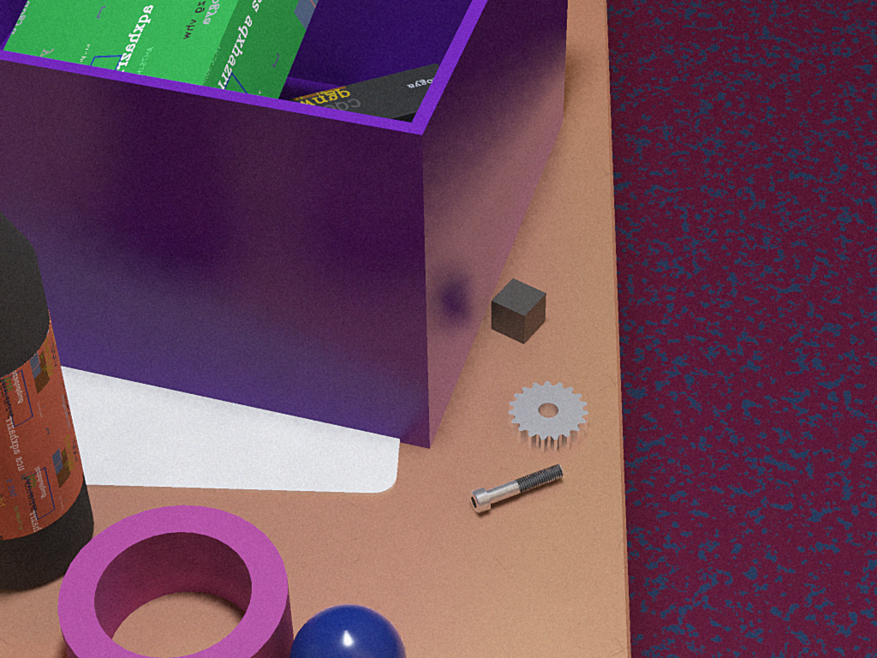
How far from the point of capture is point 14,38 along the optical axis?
1.09m

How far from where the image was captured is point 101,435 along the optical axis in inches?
41.63

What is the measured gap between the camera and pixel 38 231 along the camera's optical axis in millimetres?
1023

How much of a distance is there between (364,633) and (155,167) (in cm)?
25.8

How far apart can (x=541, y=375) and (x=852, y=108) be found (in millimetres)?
1494

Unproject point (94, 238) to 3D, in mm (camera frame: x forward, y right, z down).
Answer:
(1013, -182, -48)

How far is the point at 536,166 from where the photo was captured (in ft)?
3.92

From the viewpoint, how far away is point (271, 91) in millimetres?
1058

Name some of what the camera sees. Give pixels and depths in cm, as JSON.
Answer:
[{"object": "block", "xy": [518, 311], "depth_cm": 109.4}]

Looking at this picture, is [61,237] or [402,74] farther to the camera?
[402,74]

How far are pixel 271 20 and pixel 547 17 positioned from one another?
0.581ft

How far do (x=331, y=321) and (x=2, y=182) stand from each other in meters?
0.19

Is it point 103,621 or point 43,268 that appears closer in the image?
point 103,621

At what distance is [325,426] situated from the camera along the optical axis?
1060 mm

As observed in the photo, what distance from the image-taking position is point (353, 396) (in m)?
1.04

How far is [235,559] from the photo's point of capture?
945 millimetres

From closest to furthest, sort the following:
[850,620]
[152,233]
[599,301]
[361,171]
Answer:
[361,171] < [152,233] < [599,301] < [850,620]

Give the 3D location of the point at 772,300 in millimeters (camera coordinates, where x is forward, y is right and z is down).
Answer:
(2218, 387, -33)
